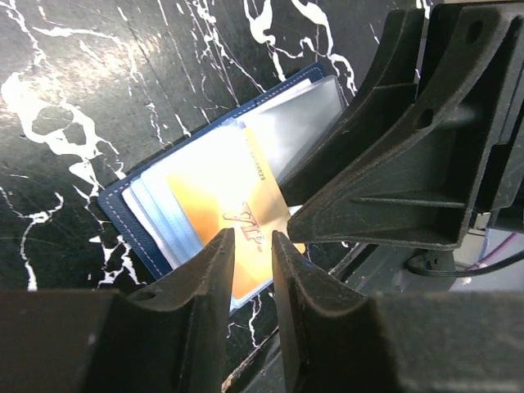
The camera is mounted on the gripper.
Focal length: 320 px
the yellow credit card approach depth from fingertips - 35 millimeters.
the yellow credit card side-to-side offset relative to the gripper - 14 millimeters left.
